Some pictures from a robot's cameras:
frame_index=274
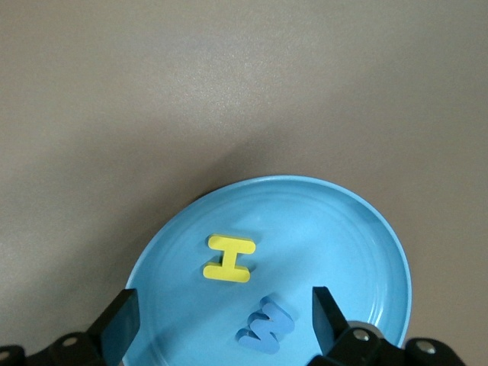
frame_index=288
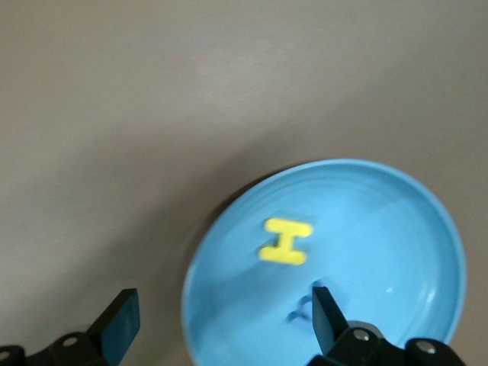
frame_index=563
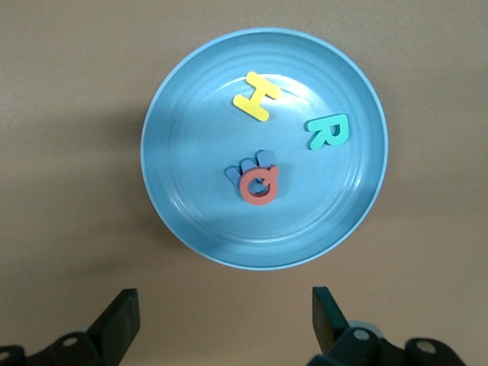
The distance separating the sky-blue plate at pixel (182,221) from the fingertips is 10.8 centimeters.
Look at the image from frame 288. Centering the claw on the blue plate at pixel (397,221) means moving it 12.2 centimeters right and 2.6 centimeters up.
